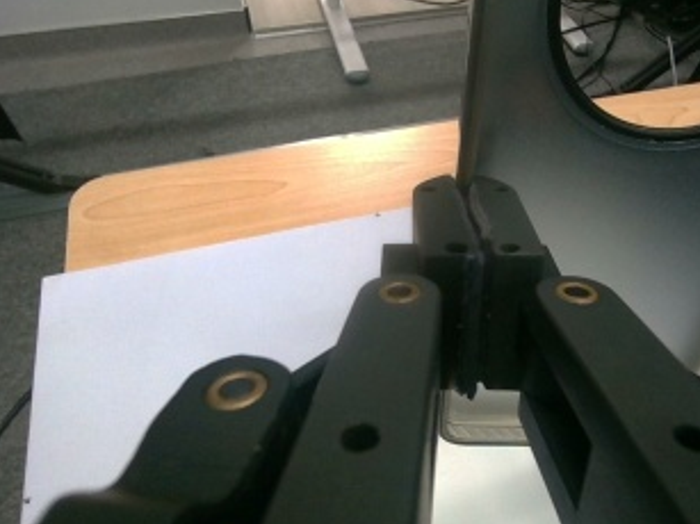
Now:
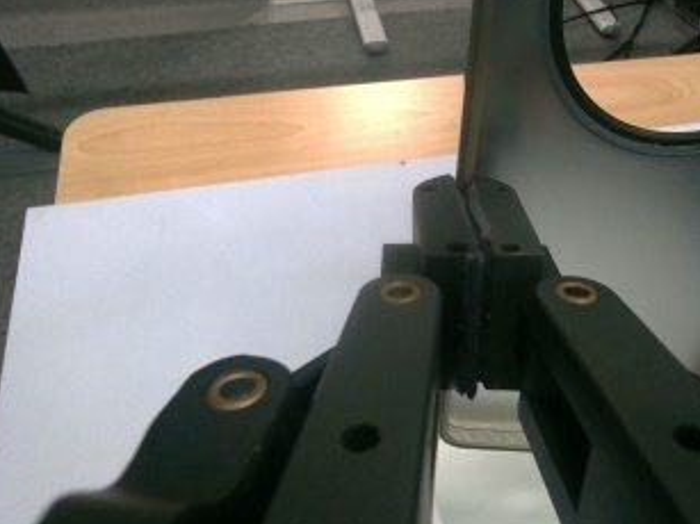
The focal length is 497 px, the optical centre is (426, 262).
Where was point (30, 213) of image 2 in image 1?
[45, 281]
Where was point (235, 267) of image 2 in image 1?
[231, 321]
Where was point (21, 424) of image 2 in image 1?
[50, 474]
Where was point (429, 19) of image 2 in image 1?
[408, 45]
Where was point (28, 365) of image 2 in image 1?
[52, 421]
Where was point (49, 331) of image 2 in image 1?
[69, 389]
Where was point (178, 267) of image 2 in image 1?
[181, 324]
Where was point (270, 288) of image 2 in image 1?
[262, 338]
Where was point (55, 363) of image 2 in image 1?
[76, 417]
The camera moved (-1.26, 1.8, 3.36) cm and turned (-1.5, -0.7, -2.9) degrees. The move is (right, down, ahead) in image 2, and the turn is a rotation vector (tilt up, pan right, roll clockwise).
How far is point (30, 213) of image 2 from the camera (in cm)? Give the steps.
In image 1: (45, 281)
Lens distortion: small
With the camera's turn undone = (45, 281) rotated by (1.5, 0.7, 2.9) degrees = (54, 249)
Shift in y = 249 - 213 = 36 px
Pixels from centre = 249 - 262 = -13 px
Depth = (focal length × move down - pixels from centre × move ahead) / shift = (497 × 1.8 - (-13) × 3.36) / 36 = (894.6 - (-43.68)) / 36 = 938.28 / 36 = 26.1 cm
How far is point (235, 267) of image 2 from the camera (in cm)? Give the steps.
In image 1: (231, 321)
Lens distortion: small
With the camera's turn undone = (231, 321) rotated by (1.5, 0.7, 2.9) degrees = (236, 298)
Shift in y = 298 - 267 = 31 px
Pixels from centre = 298 - 262 = 36 px
Depth = (focal length × move down - pixels from centre × move ahead) / shift = (497 × 1.8 - 36 × 3.36) / 31 = (894.6 - 120.96) / 31 = 773.64 / 31 = 25.0 cm
